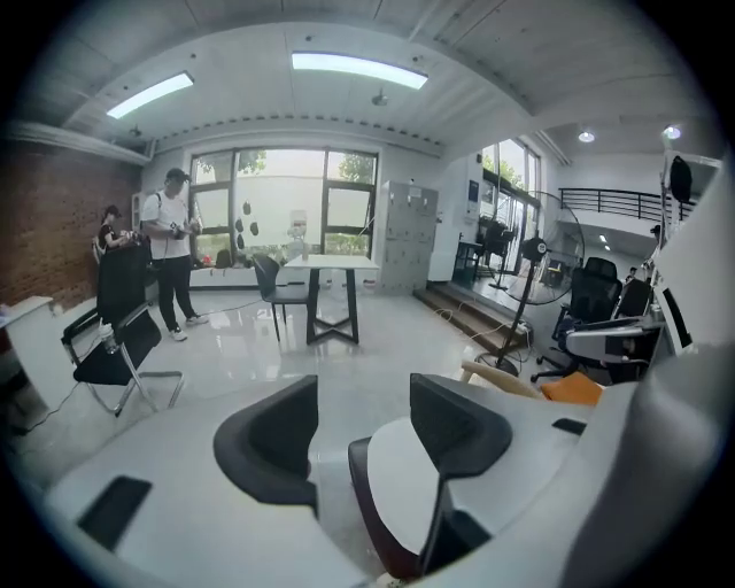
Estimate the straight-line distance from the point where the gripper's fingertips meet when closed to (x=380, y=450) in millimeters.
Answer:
517

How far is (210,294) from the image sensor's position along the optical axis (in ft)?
8.600

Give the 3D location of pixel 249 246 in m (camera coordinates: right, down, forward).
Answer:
(-2.414, -0.886, 3.083)

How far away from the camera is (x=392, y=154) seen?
9.971 feet

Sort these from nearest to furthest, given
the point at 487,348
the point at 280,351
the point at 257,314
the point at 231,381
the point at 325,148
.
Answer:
the point at 231,381, the point at 280,351, the point at 487,348, the point at 257,314, the point at 325,148

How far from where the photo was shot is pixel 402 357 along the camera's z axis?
160.9cm

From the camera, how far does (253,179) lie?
2691 mm

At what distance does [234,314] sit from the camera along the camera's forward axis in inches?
82.18

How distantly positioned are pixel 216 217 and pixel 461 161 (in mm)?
5600

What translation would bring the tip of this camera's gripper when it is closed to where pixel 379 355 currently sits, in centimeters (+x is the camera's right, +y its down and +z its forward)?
(9.0, 57.7, 151.1)

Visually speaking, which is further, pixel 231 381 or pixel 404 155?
pixel 404 155

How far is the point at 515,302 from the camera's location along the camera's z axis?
262.2 cm

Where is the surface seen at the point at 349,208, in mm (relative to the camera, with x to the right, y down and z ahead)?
(-410, -1714, 3457)

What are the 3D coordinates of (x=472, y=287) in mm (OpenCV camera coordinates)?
(2146, -50, 3333)

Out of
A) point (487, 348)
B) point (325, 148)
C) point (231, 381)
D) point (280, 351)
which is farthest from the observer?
point (325, 148)

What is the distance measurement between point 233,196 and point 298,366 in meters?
3.464

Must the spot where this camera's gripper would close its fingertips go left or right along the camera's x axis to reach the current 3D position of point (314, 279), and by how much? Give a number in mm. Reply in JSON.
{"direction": "left", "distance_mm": 508}

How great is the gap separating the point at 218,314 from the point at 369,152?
4031 mm

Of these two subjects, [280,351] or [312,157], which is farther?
[312,157]

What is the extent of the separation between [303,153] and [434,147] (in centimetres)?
273.6

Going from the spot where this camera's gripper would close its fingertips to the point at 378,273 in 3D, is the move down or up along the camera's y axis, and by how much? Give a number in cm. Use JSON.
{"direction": "up", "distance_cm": 36.0}

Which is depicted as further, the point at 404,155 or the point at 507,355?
the point at 404,155

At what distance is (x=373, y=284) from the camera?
132.34 inches

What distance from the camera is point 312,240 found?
11.303ft

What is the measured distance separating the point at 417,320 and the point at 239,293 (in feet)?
10.314

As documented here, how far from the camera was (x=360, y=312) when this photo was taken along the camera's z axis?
2.519 m

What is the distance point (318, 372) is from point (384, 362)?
0.587 meters
